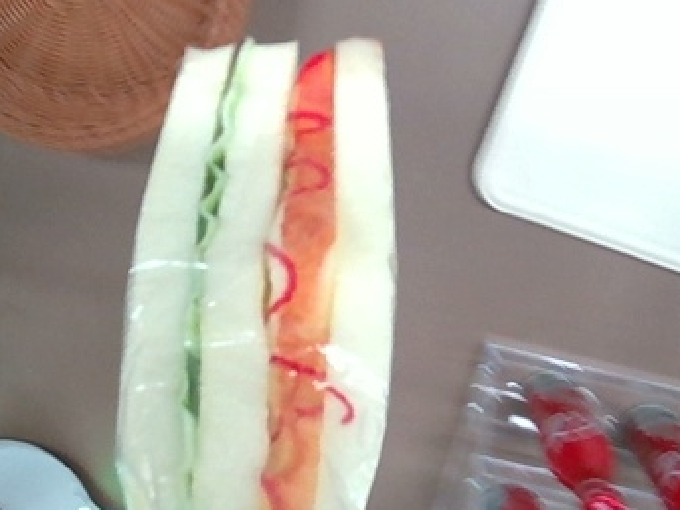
<question>How big is the depth gap between the surface at [512, 317] and the surface at [188, 362]? Report lengths in cm.</question>
<answer>55.8 cm</answer>
<question>Please compute the straight-line distance between the surface at [495, 165] and the sandwich at [263, 348]. Report lengths in cm.</question>
<answer>54.6 cm</answer>
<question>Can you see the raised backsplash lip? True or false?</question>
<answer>False</answer>
<question>is the surface at [350, 477] closer than 10 cm to the camera
True or false?</question>
<answer>False</answer>
